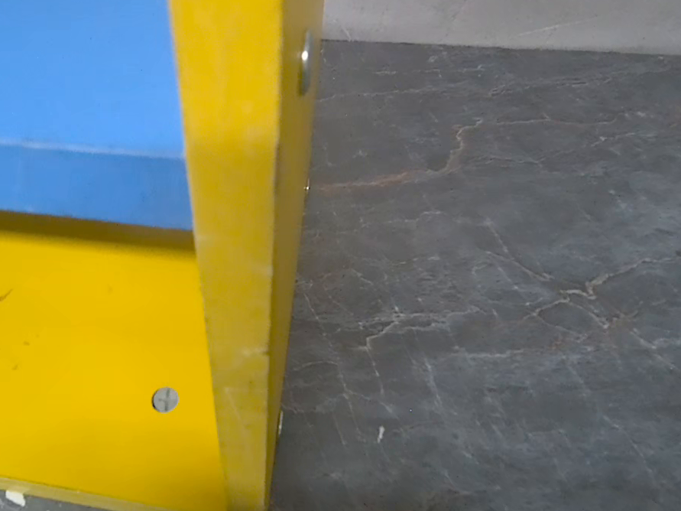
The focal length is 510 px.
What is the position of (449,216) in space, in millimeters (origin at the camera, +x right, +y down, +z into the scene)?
(52, -18, 285)

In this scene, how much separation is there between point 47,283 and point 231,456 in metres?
0.138

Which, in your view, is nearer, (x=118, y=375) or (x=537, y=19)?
(x=118, y=375)

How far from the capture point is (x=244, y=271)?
7.8 centimetres

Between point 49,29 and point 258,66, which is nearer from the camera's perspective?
point 258,66

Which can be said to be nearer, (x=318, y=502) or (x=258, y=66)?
(x=258, y=66)

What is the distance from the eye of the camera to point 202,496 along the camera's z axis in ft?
0.533

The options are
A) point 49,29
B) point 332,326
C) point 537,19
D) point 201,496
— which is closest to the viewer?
point 49,29

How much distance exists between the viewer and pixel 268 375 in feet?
0.323

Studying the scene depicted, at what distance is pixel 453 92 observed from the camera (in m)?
0.366

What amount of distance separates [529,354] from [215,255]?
0.616ft

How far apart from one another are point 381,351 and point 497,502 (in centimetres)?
6.5

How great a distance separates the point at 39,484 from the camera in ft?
0.512

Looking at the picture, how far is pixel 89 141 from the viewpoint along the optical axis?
0.216 feet

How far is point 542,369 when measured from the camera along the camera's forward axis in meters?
0.229

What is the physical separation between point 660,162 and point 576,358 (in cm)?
15.5

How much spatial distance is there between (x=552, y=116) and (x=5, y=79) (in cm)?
33.9

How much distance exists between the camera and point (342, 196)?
28.7cm

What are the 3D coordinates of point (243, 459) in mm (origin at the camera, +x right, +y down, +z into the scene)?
(-25, 47, 124)

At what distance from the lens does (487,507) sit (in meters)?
0.188

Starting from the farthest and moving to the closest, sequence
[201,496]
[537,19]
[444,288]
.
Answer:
[537,19] → [444,288] → [201,496]

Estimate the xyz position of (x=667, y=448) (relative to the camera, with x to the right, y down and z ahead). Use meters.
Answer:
(0.114, 0.066, 0.214)

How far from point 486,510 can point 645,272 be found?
0.144m
